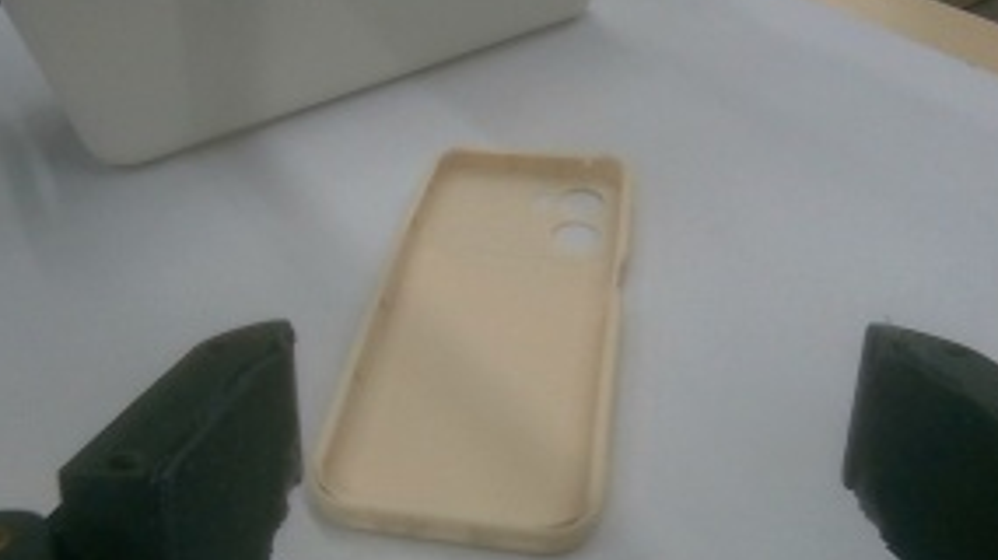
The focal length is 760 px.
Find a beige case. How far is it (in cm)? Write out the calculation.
Pixel: (491, 358)
Opposite edges: (361, 329), (615, 361)
Apparent size = √((615 − 361)² + (361 − 329)²) = 256 px
Real size ≈ 8.4 cm
Depth = focal length × real size ÷ apparent size = 760 × 8.4 ÷ 256 = 24.9 cm
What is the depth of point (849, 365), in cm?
24.0
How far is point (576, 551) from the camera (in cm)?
20.2
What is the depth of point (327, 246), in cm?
28.9
